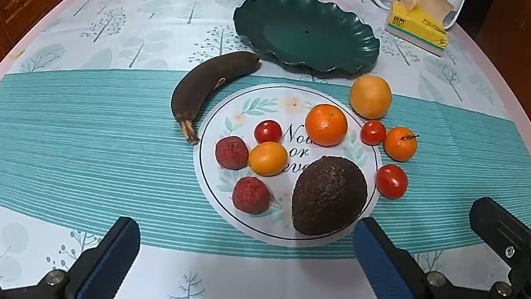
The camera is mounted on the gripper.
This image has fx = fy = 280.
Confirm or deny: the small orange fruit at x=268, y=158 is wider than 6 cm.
no
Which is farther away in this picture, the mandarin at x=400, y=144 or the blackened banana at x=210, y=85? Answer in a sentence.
Of the mandarin at x=400, y=144 and the blackened banana at x=210, y=85, the one sitting further away is the blackened banana.
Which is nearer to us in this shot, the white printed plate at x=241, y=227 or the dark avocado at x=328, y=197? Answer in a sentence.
When the white printed plate at x=241, y=227 and the dark avocado at x=328, y=197 are compared by distance to the camera, the closer is the dark avocado.
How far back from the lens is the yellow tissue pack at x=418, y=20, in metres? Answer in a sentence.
From where the picture was taken, the yellow tissue pack at x=418, y=20 is about 0.425 m away.
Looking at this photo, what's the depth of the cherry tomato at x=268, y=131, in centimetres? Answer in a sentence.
In this image, the depth of the cherry tomato at x=268, y=131 is roughly 27.0 cm.
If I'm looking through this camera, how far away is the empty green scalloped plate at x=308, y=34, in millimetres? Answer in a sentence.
The camera sees the empty green scalloped plate at x=308, y=34 at a depth of 418 mm.
